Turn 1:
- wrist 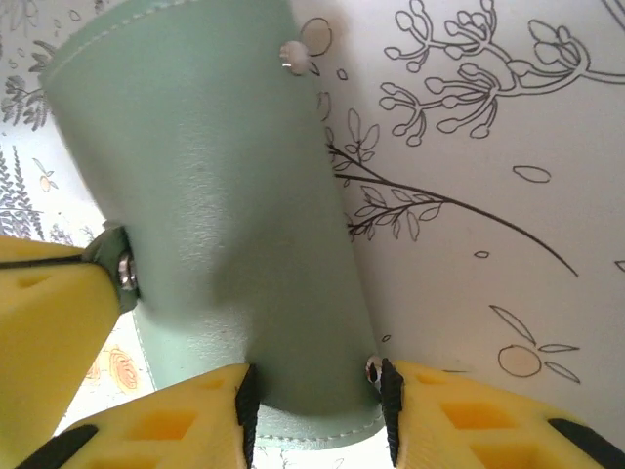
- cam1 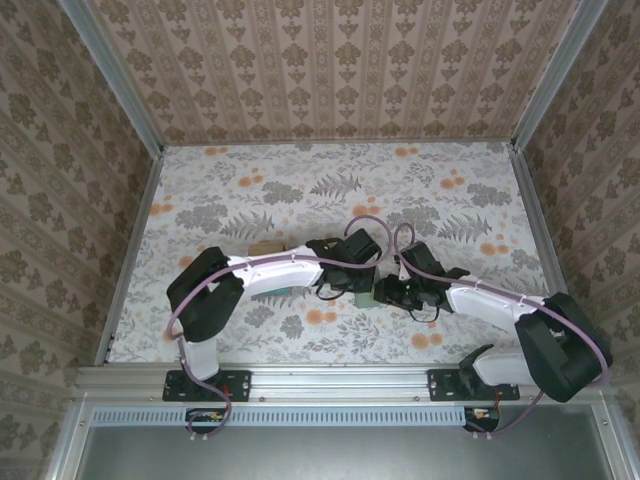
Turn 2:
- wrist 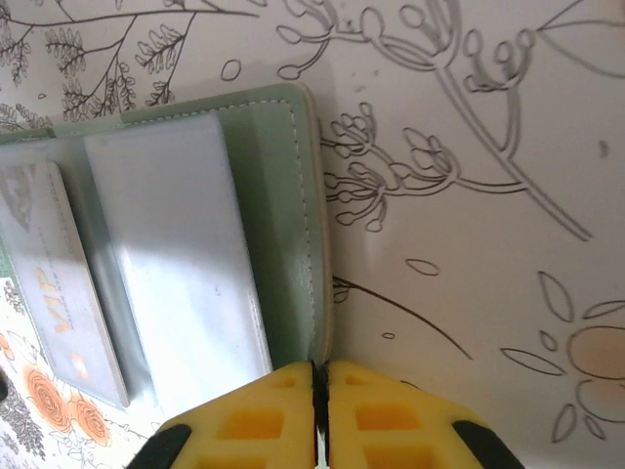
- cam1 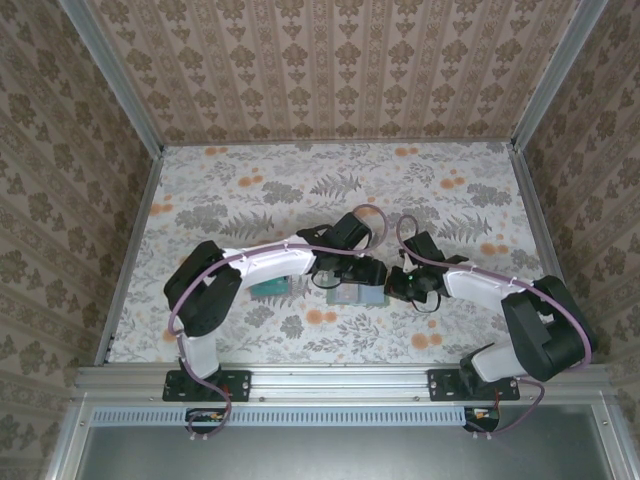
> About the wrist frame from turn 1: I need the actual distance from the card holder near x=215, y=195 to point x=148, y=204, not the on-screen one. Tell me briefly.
I'd say 19 mm.
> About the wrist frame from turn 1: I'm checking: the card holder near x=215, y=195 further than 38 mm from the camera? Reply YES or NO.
YES.
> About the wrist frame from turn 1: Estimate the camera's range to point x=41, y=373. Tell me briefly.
About 71 mm.
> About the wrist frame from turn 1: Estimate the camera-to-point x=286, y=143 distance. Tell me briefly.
It's about 86 mm away.
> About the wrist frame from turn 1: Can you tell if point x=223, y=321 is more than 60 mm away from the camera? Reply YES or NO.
YES.
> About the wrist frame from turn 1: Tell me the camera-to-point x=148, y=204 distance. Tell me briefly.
Somewhere near 92 mm.
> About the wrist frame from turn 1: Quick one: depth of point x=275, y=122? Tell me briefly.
85 mm, roughly.
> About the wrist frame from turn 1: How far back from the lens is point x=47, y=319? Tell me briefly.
About 72 mm from the camera.
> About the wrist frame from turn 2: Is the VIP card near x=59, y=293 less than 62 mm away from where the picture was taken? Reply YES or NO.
NO.
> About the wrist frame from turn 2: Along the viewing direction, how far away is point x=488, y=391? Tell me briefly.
Its depth is about 80 mm.
